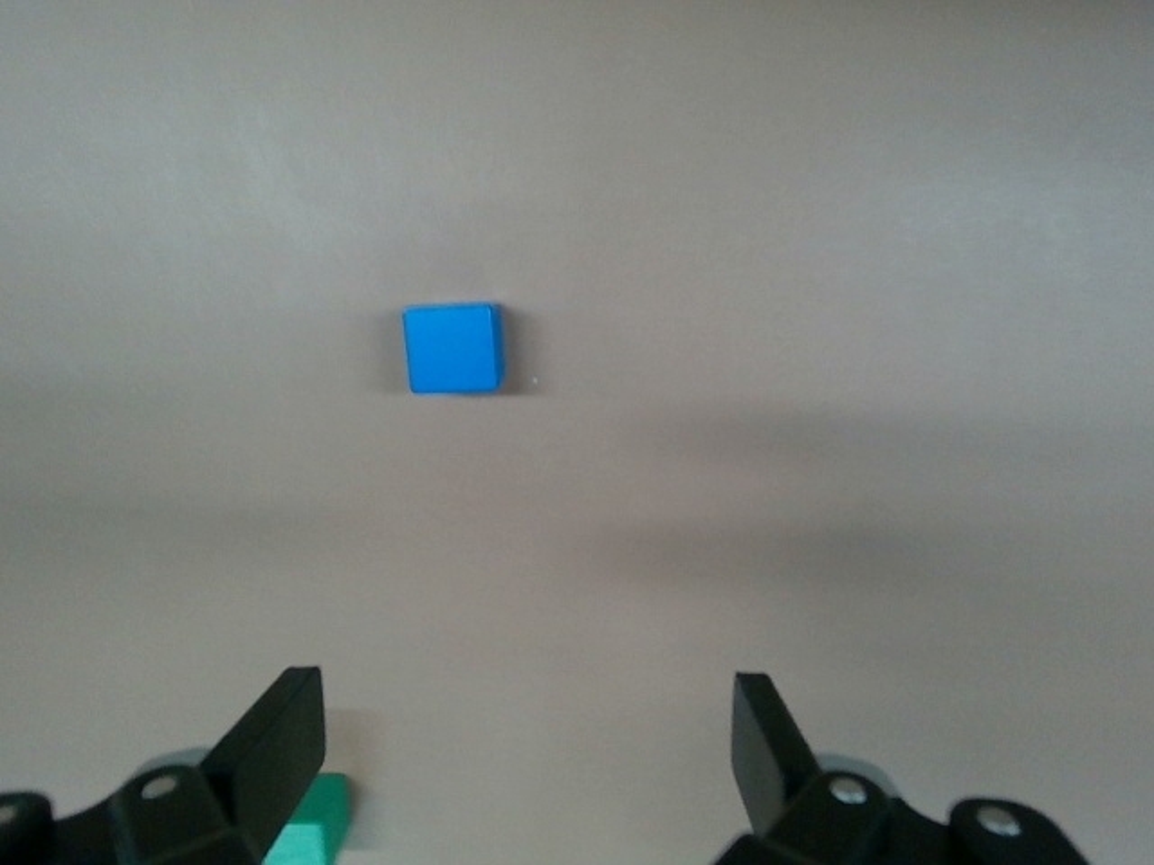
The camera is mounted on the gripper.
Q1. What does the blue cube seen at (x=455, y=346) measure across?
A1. 2.2 in

